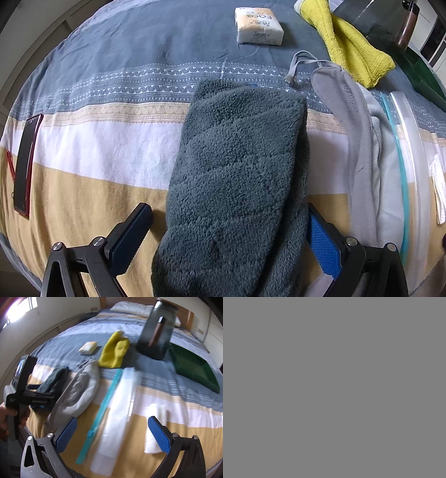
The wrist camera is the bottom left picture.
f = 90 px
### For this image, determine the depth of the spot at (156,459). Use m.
0.140m

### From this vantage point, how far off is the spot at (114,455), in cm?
15.1cm

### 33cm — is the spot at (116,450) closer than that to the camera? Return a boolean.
True

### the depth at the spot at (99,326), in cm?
65.6cm

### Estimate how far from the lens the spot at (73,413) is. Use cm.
18.8cm

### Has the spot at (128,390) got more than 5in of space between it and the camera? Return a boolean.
True

